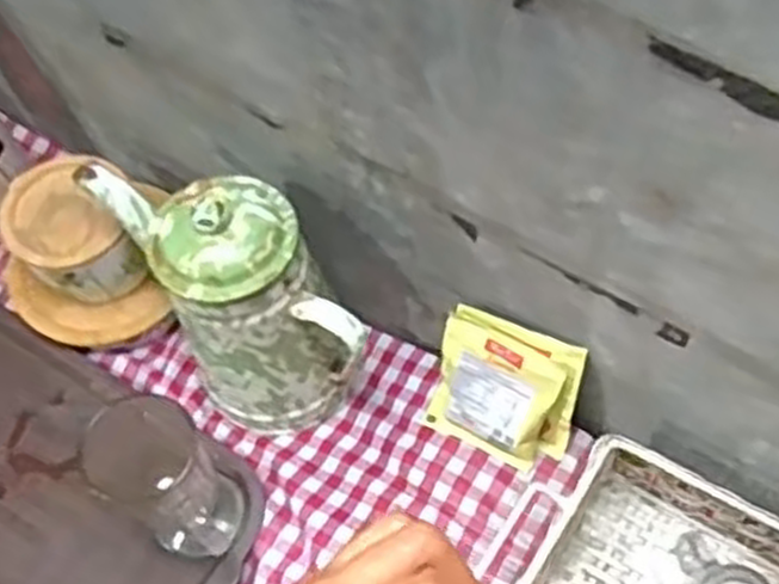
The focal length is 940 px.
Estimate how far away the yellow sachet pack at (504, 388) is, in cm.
68.5
